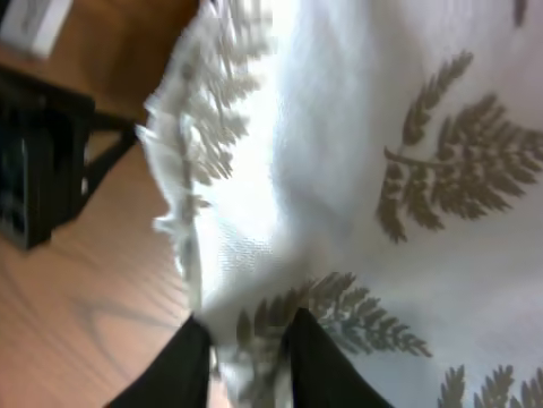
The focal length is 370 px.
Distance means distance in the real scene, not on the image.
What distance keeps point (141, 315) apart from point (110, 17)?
0.774ft

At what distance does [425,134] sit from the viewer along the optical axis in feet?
0.628

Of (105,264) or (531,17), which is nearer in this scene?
(531,17)

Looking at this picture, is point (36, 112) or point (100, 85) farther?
point (100, 85)

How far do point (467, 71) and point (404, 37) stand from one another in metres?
0.039

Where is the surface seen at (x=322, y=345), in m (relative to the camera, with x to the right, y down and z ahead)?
(0.010, 0.029, 0.076)

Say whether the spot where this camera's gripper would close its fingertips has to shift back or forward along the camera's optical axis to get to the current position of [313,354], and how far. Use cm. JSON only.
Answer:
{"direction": "back", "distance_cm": 2.2}

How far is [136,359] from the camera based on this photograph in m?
0.297

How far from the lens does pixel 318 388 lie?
0.065m

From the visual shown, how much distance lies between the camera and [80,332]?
0.310 m

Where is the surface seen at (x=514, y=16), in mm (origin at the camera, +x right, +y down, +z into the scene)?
(124, -96, 192)

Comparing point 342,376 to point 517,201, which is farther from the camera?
point 517,201

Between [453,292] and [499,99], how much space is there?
4.06 inches

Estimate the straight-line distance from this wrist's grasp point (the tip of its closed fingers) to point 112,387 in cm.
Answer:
27.7

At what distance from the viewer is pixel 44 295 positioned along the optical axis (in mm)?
316

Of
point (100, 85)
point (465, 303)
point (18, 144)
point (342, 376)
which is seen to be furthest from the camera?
point (100, 85)

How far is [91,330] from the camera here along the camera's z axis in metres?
0.307

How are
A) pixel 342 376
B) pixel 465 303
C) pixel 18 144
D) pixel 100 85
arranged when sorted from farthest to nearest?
pixel 100 85 → pixel 465 303 → pixel 18 144 → pixel 342 376

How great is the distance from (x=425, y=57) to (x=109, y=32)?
0.230 m

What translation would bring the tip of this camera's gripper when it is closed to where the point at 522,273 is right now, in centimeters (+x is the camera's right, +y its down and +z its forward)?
(13.1, 0.0, 9.5)

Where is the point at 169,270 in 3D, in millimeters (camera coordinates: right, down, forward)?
(-80, 51, 282)

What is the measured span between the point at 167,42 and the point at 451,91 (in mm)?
193

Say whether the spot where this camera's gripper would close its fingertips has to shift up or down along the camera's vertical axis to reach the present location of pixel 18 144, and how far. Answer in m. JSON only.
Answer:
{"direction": "up", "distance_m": 0.059}

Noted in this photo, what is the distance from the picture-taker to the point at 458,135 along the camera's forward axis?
19.5 centimetres

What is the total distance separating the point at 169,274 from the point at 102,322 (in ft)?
0.265

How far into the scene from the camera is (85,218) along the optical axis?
29.6 centimetres

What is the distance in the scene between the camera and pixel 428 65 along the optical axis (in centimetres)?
19.0
